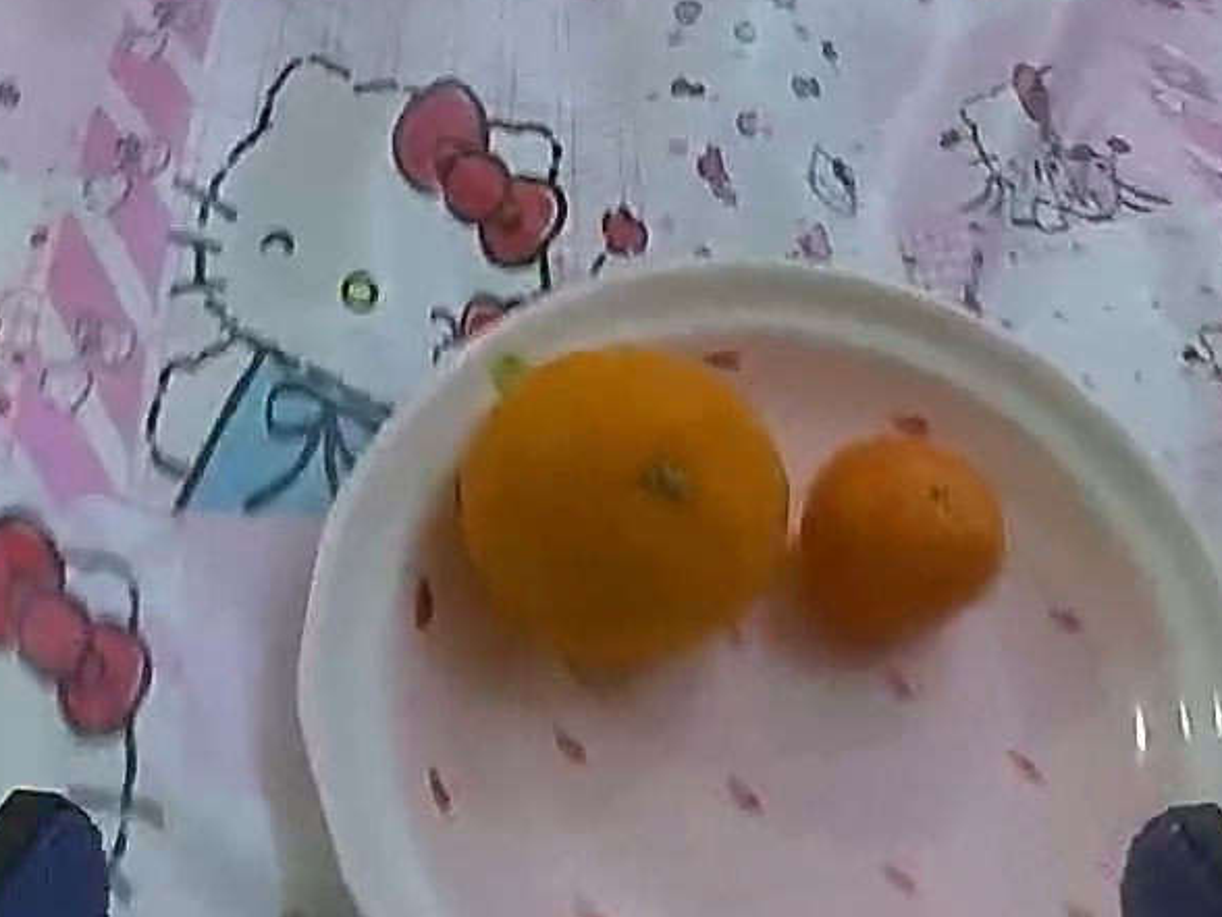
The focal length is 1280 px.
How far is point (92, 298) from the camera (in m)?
0.270
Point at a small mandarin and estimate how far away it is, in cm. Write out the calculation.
Pixel: (900, 537)
Endpoints: (792, 585), (992, 484)
Span in pixels = √((992 - 792)² + (585 - 484)²) = 224 px
True span ≈ 4.7 cm
Distance = focal length × true span / span in pixels = 1280 × 4.7 / 224 = 26.9 cm
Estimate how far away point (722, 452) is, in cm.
23.8
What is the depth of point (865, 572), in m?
0.258
